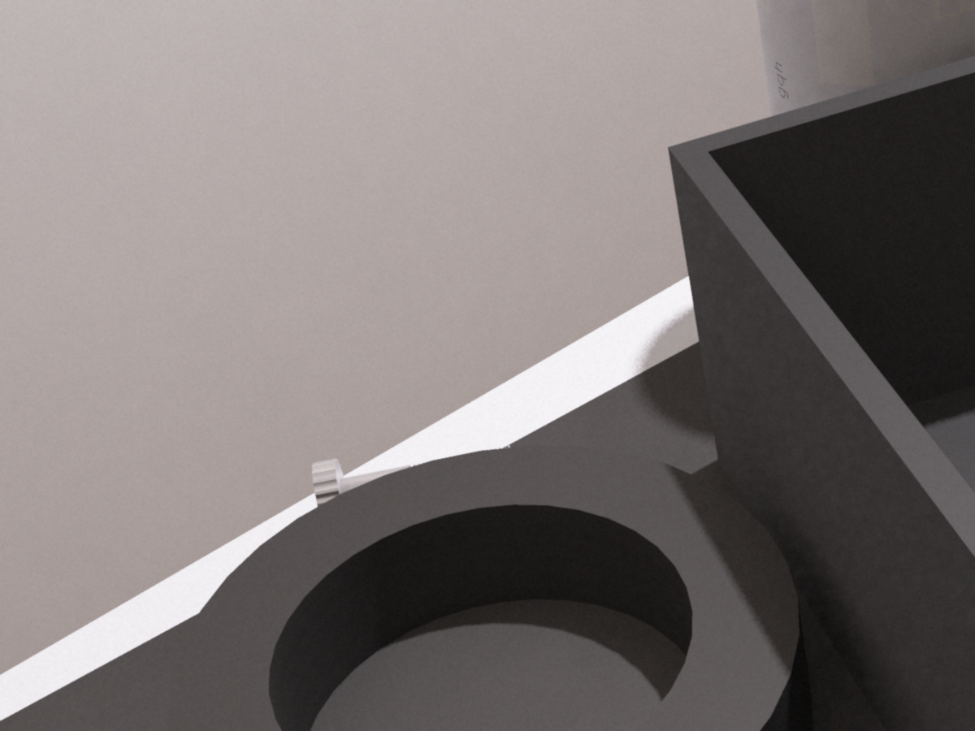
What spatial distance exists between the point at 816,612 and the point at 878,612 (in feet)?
0.15

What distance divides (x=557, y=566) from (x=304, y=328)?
0.49 metres

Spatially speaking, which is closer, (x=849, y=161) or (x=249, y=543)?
(x=849, y=161)

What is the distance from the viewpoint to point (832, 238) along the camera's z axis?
420mm

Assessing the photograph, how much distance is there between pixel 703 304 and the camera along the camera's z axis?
41.8 cm

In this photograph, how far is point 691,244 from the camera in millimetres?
413

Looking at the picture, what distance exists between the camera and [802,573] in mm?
404

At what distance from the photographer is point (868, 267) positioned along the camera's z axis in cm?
42.6

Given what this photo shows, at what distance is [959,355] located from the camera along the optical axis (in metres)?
0.44

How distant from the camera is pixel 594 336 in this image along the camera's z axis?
49.7 centimetres

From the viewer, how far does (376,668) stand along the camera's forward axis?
1.362 feet

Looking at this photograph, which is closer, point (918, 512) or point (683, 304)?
point (918, 512)

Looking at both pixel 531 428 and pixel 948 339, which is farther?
pixel 531 428

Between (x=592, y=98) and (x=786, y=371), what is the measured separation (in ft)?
1.92

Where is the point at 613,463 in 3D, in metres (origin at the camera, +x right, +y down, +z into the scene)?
(0.024, 0.019, 0.415)

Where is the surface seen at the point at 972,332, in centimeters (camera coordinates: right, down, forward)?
(9.9, -0.7, 44.1)

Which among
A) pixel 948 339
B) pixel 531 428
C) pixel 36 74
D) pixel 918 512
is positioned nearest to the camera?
pixel 918 512

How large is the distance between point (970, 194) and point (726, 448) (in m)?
0.07

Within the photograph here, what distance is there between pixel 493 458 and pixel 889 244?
89 mm

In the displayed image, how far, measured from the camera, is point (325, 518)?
16.43 inches

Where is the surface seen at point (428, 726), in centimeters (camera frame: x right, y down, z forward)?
(-1.1, 6.7, 39.9)

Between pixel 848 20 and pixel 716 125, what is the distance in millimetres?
576

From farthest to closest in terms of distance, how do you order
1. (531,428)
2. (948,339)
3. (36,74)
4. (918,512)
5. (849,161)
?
(36,74)
(531,428)
(948,339)
(849,161)
(918,512)
